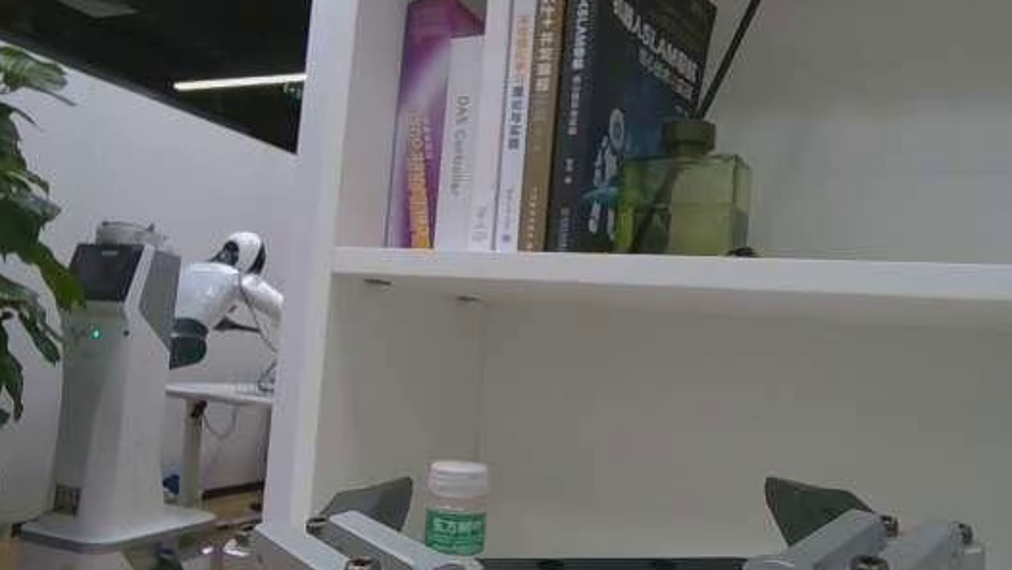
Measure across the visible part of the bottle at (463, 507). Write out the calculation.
Real size: about 3.8 cm
Edges: (428, 506), (485, 509)
Apparent size = sqrt((485 - 428)^2 + (509 - 506)^2) = 57 px
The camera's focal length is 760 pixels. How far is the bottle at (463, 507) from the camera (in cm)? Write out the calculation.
Distance = focal length * real size / apparent size = 760 * 3.8 / 57 = 50.7 cm
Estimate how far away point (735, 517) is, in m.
0.636
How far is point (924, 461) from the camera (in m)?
0.585
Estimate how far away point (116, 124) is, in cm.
379.7
